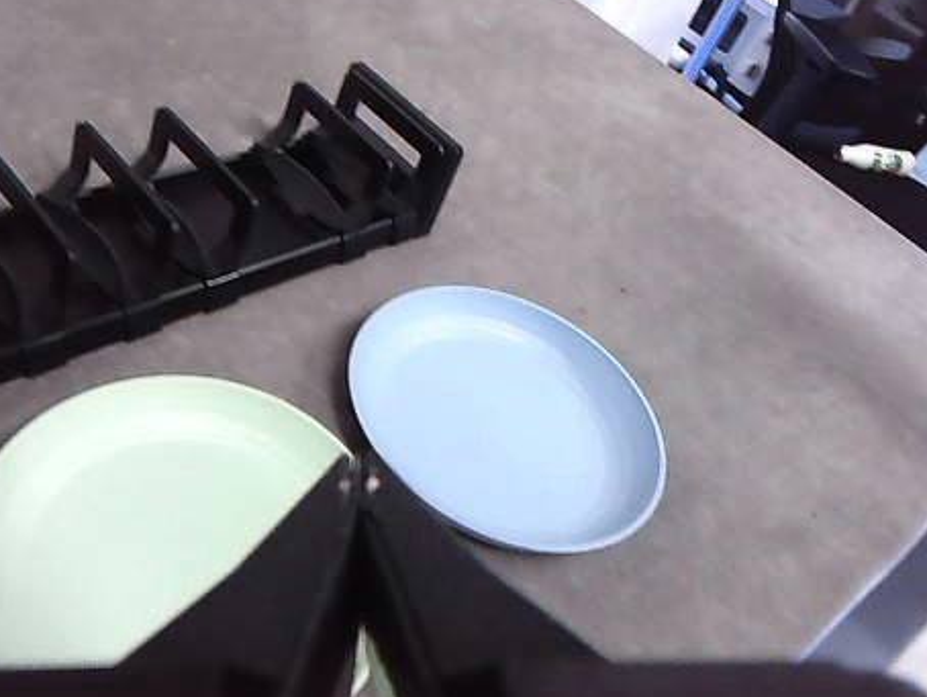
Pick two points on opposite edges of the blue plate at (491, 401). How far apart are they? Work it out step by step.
Physical size ≈ 20.2 cm
Edge pixels: (378, 310), (638, 527)
Size in pixels = √((638 - 378)² + (527 - 310)²) = 339 px
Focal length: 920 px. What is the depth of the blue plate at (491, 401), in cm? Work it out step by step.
Depth = focal length · physical size / size in pixels = 920 · 20.2 / 339 = 54.8 cm
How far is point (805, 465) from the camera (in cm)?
62.8
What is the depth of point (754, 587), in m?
0.538
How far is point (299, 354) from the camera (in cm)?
57.1
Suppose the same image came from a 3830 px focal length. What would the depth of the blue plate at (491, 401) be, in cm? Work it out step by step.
Depth = focal length · physical size / size in pixels = 3830 · 20.2 / 339 = 228.2 cm
